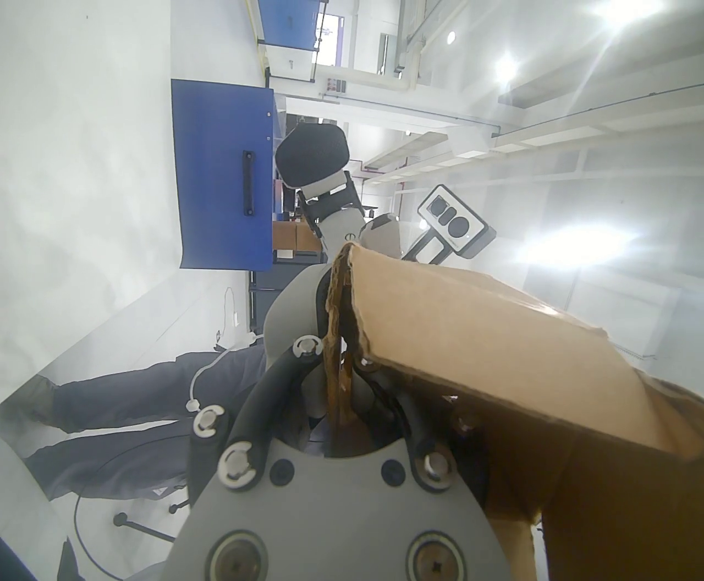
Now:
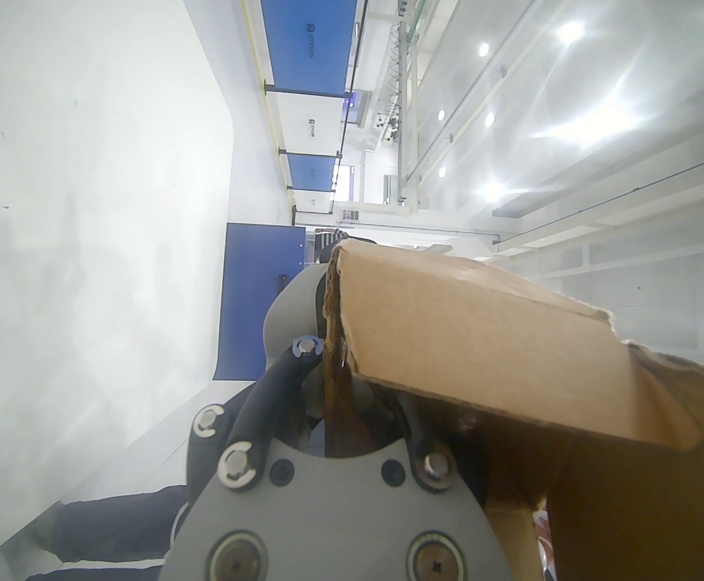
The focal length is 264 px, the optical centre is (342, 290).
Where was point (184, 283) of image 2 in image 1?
[123, 153]
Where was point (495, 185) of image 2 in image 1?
[507, 64]
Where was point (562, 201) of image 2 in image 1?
[574, 95]
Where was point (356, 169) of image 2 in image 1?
[346, 22]
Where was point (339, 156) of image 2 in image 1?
[324, 1]
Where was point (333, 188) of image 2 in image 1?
[316, 46]
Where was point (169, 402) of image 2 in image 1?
[132, 288]
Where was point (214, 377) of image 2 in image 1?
[181, 265]
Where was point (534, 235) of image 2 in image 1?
[536, 131]
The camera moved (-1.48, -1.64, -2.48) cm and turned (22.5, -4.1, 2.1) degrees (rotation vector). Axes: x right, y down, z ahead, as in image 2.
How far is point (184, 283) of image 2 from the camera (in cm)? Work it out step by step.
In image 1: (123, 153)
Lens distortion: too large to triangulate
Estimated depth ≈ 41.7 cm
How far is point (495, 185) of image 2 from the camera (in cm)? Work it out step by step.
In image 1: (507, 64)
Lens distortion: too large to triangulate
Estimated depth ≈ 480.8 cm
